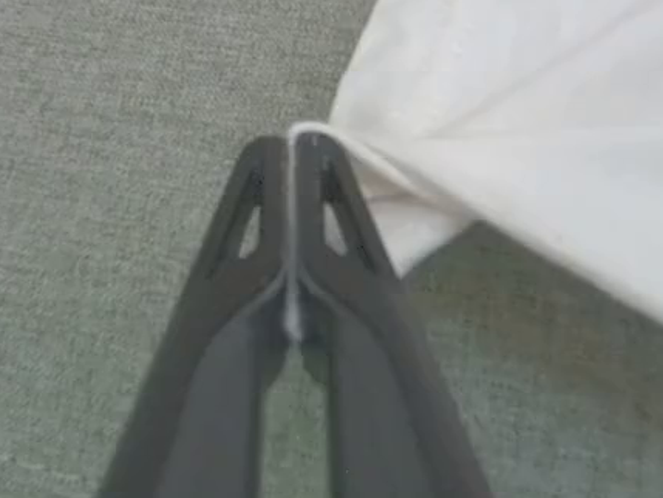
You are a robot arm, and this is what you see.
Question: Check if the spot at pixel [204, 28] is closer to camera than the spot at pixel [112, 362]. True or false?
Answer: false

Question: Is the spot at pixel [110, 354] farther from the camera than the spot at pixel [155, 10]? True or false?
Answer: false

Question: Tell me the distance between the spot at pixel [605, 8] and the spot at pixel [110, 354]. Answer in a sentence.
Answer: In the real scene, the spot at pixel [605, 8] and the spot at pixel [110, 354] are separated by 11.3 centimeters, point to point.

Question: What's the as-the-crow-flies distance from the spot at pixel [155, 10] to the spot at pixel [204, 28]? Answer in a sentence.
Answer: The distance from the spot at pixel [155, 10] to the spot at pixel [204, 28] is 1.2 centimeters.

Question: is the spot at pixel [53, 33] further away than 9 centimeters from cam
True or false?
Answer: true

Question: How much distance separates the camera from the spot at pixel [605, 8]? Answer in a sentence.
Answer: Relative to the camera, the spot at pixel [605, 8] sits at a depth of 14.7 centimeters.

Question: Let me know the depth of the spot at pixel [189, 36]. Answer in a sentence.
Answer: The spot at pixel [189, 36] appears at a camera distance of 15.5 centimeters.

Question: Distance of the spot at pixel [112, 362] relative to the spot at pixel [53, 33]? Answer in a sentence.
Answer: The direct distance between the spot at pixel [53, 33] and the spot at pixel [112, 362] works out to 7.3 centimeters.

